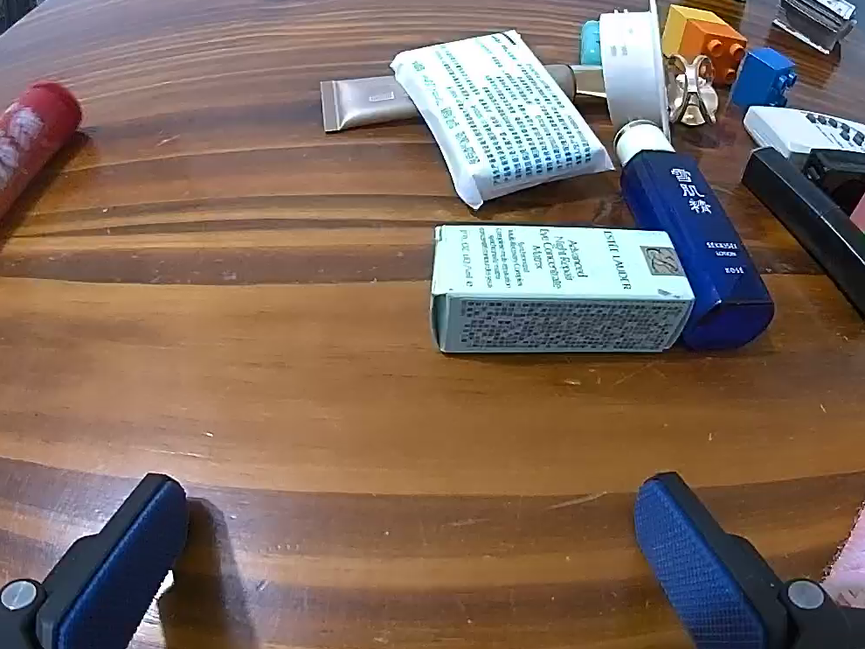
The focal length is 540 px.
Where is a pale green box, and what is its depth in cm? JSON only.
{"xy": [558, 289], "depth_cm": 12.0}
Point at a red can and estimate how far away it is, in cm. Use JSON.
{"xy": [3, 166], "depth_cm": 16.7}
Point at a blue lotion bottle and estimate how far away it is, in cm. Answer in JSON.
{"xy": [694, 232], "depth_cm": 13.6}
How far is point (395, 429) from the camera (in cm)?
12.6
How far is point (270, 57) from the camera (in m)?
0.246
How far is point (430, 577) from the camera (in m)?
0.105
